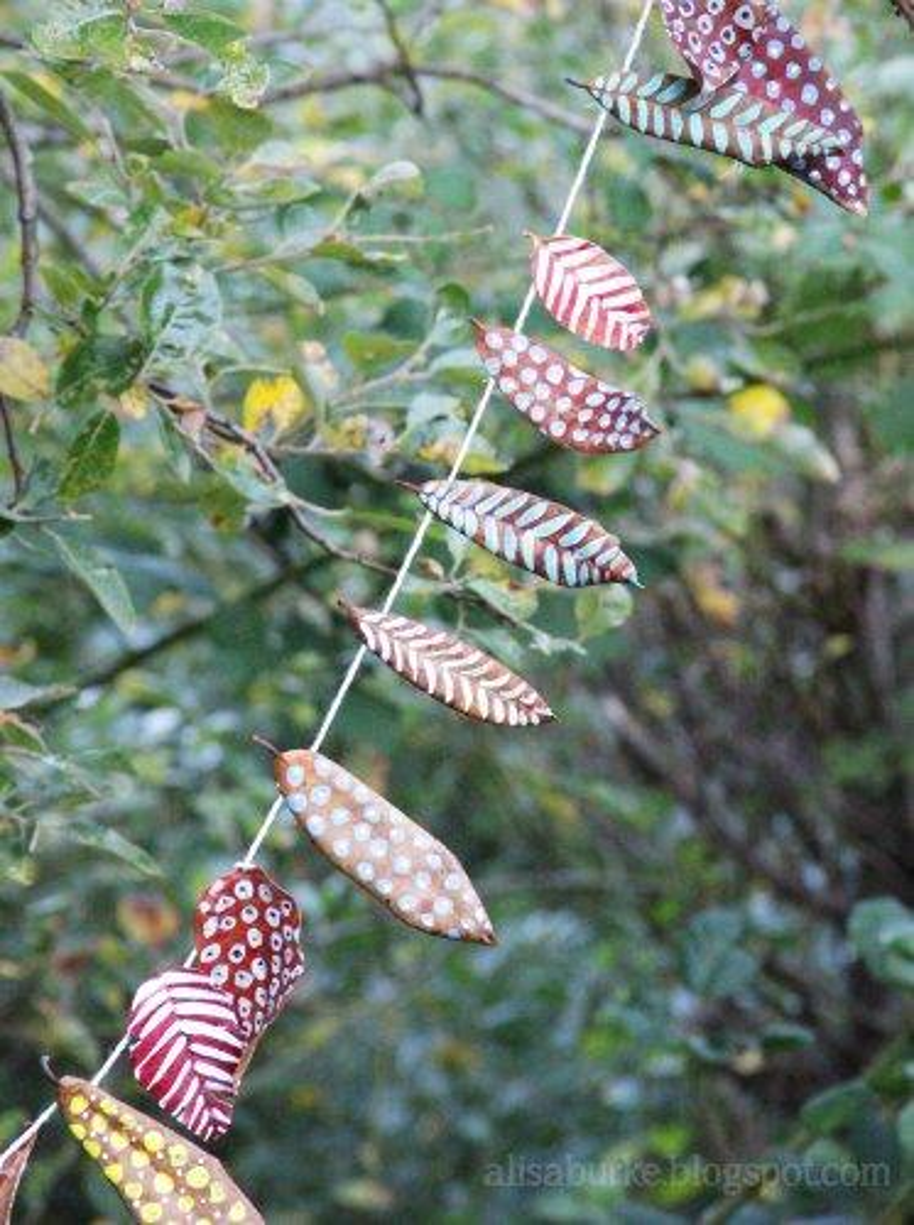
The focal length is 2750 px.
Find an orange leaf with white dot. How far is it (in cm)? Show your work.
Location: (381, 848)
Endpoints: (278, 758), (493, 942)
Size in the image = √((493 − 278)² + (942 − 758)²) = 283 px
Actual size ≈ 7.9 cm
Distance from the camera = focal length × actual size ÷ size in the image = 2750 × 7.9 ÷ 283 = 76.8 cm
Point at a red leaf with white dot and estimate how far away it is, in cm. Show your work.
Location: (251, 944)
Endpoints: (236, 866), (263, 1030)
Size in the image = √((263 − 236)² + (1030 − 866)²) = 166 px
Actual size ≈ 4.7 cm
Distance from the camera = focal length × actual size ÷ size in the image = 2750 × 4.7 ÷ 166 = 77.9 cm
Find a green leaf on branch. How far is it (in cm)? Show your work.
Location: (99, 579)
Endpoints: (50, 530), (135, 623)
Size in the image = √((135 − 50)² + (623 − 530)²) = 126 px
Actual size ≈ 4.5 cm
Distance from the camera = focal length × actual size ÷ size in the image = 2750 × 4.5 ÷ 126 = 98.2 cm
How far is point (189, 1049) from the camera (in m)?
0.75
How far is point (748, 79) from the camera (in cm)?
81.3
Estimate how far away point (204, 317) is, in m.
0.94
